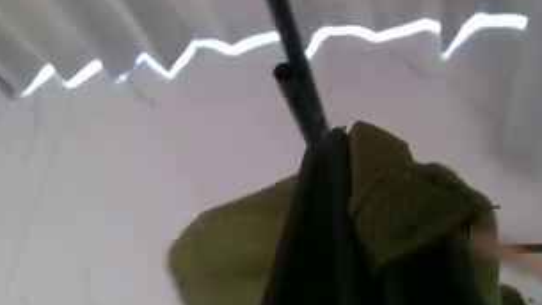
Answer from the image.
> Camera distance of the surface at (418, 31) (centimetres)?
149.9cm
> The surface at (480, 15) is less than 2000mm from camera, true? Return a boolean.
True
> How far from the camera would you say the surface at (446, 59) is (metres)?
1.447m
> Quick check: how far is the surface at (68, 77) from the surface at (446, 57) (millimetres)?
1092mm
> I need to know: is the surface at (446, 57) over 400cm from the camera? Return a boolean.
False
